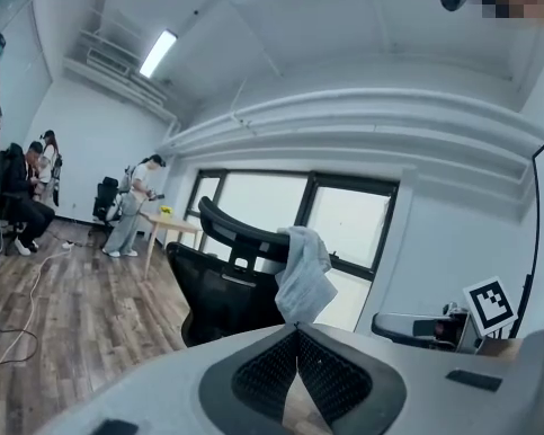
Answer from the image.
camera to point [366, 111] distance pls 103.2 cm.
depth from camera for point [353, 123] 117.4 cm.
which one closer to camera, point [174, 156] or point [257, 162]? Point [257, 162].
